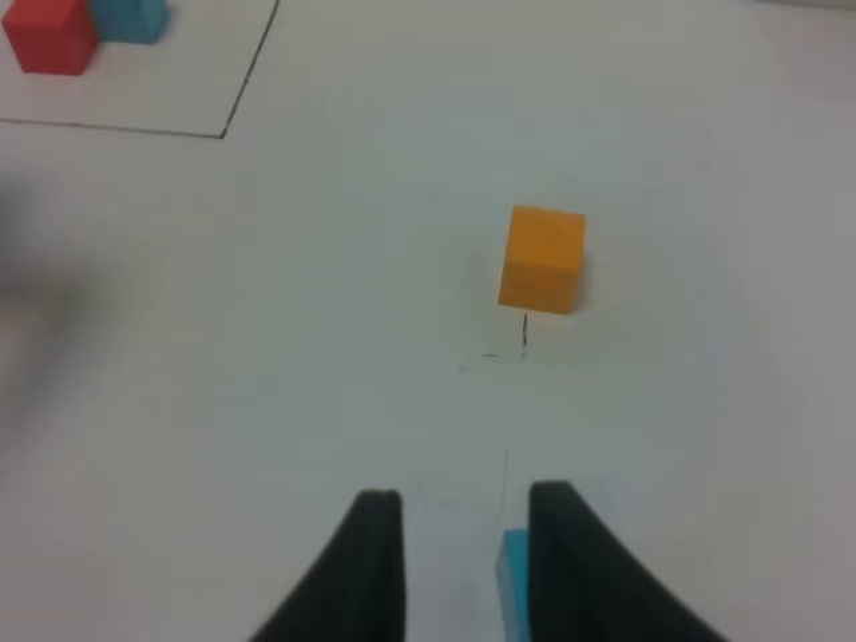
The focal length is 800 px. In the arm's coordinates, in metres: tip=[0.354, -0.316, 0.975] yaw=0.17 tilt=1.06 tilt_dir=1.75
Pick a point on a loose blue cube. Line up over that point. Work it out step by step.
Loose blue cube: pixel (515, 589)
Going straight down, the gripper lands: below the picture
Error right in the picture ≈ 0.028 m
Error up in the picture ≈ 0.069 m
Picture right, in the arm's axes = (cos(yaw), sin(yaw)) = (cos(0.17), sin(0.17)) = (0.986, 0.169)
Picture up, in the arm's axes = (-sin(yaw), cos(yaw)) = (-0.169, 0.986)
Move = error right · picture right + error up · picture up = 0.028 · (0.986, 0.169) + 0.069 · (-0.169, 0.986) = (0.016, 0.073) m
New position = tip + move = (0.354, -0.316) + (0.016, 0.073) = (0.370, -0.243) m
Length of the move = √(0.016² + 0.073²) = 0.075 m
Lined up to begin with (within 0.02 m)? 0.075 ≥ 0.02, so no
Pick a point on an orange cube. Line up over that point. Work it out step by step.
Orange cube: pixel (542, 258)
Going straight down, the gripper lands: below the picture
Error right in the picture ≈ 0.055 m
Error up in the picture ≈ 0.238 m
Picture right, in the arm's axes = (cos(yaw), sin(yaw)) = (cos(0.17), sin(0.17)) = (0.986, 0.169)
Picture up, in the arm's axes = (-sin(yaw), cos(yaw)) = (-0.169, 0.986)
Move = error right · picture right + error up · picture up = 0.055 · (0.986, 0.169) + 0.238 · (-0.169, 0.986) = (0.014, 0.244) m
New position = tip + move = (0.354, -0.316) + (0.014, 0.244) = (0.368, -0.072) m
Length of the move = √(0.014² + 0.244²) = 0.244 m
Lined up to begin with (within 0.02 m)? 0.244 ≥ 0.02, so no
